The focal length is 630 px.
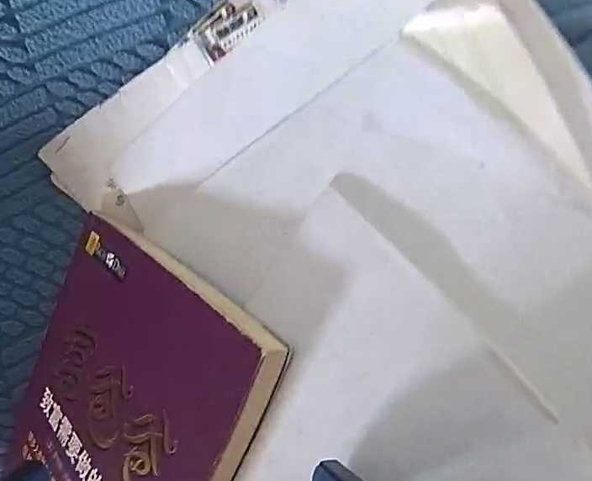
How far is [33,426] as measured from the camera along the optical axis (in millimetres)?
280

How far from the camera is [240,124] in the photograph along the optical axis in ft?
0.78

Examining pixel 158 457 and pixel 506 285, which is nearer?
pixel 506 285

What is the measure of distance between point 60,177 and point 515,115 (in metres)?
0.21

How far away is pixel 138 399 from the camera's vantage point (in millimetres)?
222

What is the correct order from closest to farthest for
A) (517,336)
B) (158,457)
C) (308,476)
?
(517,336), (308,476), (158,457)

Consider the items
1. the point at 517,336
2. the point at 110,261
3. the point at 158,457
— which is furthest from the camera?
the point at 110,261

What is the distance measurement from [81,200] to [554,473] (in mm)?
239

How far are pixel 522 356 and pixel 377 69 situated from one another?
0.10 metres

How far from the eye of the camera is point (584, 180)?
144 millimetres

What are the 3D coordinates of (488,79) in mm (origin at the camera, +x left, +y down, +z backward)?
(-57, -47, -171)

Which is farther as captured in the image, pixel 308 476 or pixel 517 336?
pixel 308 476

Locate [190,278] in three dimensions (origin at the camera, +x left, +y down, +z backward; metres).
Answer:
(0.038, 0.014, -0.223)

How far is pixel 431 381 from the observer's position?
155mm

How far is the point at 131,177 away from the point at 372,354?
14.9 centimetres

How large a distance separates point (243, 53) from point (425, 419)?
156 mm

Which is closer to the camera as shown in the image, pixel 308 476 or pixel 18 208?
pixel 308 476

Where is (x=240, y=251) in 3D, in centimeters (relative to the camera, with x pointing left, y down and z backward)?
(2.0, 0.4, -22.3)

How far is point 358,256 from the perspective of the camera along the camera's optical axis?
18.5 centimetres

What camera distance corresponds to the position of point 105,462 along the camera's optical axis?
0.23 m

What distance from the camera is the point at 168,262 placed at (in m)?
0.23

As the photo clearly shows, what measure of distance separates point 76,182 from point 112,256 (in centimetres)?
4.7

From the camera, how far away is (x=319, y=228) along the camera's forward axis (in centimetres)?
20.0
